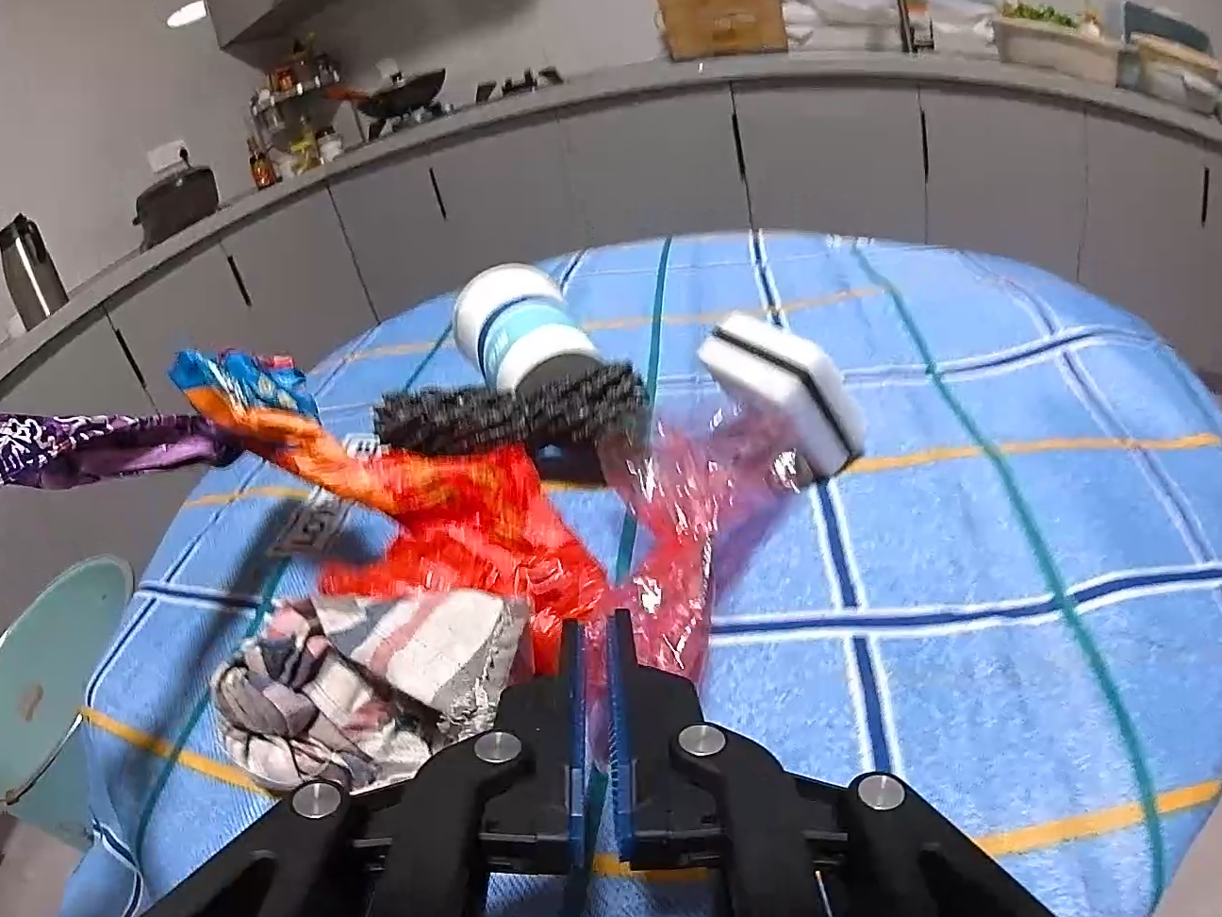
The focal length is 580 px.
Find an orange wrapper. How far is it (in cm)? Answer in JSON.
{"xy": [443, 500], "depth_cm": 19.7}
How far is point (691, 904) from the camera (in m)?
0.109
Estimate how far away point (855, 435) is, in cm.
21.4
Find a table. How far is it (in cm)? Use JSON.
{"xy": [1018, 528], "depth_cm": 16.8}
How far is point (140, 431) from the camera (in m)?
0.159
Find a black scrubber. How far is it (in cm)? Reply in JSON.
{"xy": [509, 420], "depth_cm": 24.0}
